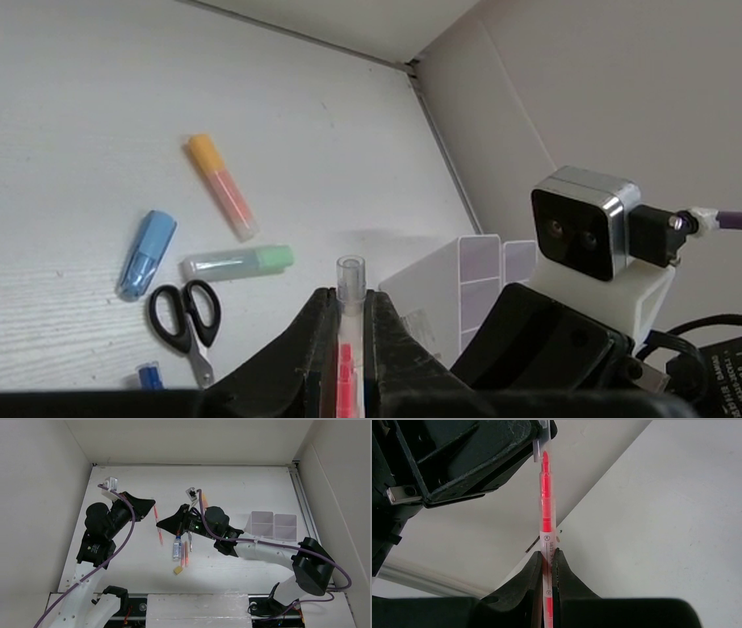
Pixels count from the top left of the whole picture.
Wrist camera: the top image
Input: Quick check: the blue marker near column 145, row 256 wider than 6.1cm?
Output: No
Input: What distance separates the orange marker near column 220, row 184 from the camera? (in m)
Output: 0.522m
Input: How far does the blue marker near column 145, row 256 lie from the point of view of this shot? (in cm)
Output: 43.7cm
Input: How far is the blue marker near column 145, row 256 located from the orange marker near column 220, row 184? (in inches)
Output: 4.6in
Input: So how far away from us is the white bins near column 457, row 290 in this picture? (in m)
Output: 0.565m
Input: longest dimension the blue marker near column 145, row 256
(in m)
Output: 0.086m
